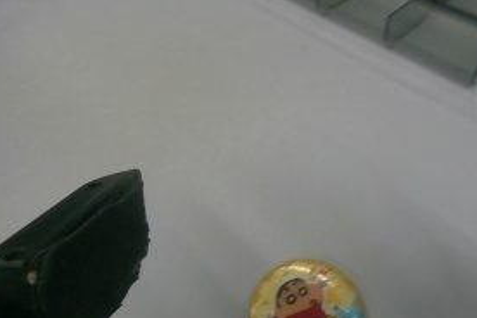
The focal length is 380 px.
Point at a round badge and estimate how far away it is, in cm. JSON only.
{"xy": [306, 306], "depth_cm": 14.7}
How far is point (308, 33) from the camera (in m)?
0.264
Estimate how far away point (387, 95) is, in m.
0.224
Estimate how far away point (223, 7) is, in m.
0.288
